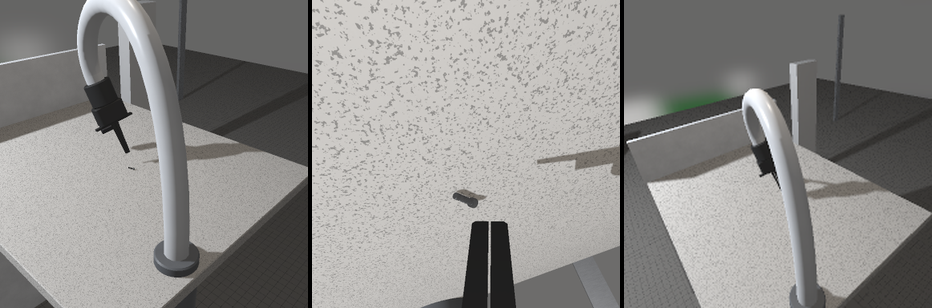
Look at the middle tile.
Input: Could you check if the bolt seen at 466,199 is closer to the camera than 26cm? Yes or no?
Output: Yes
Input: Give me the direct distance from the spot at 314,71 to the bolt seen at 466,199. No need to be exact.
Output: 10cm
Input: Depth reading at the spot at 400,70? No need to be exact.
Output: 8cm
Input: Identify whichever of the spot at 388,61 and the spot at 463,151 lies farther from the camera.
Output: The spot at 463,151
Input: I want to know how far the spot at 558,85 is from the spot at 400,70. No need to be exact.
Output: 6cm
Input: What's the depth to the spot at 314,71? No need to be exact.
Output: 7cm
Input: Depth of the spot at 613,176 from the viewer? No need to be exact.
Output: 17cm
